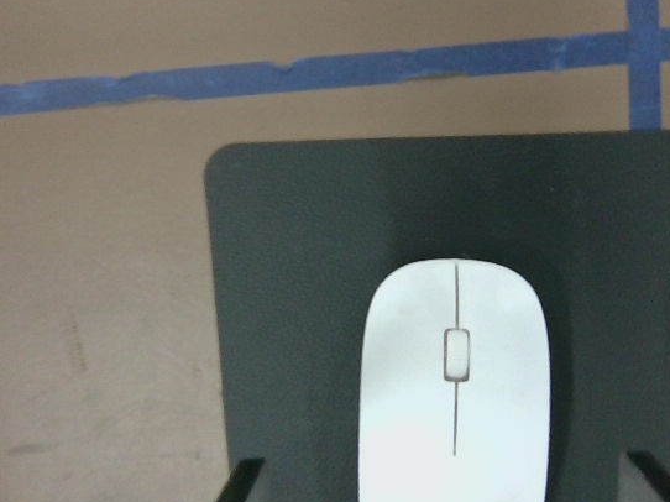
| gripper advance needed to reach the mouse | 0.017 metres |
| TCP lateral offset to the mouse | 0.005 metres right |
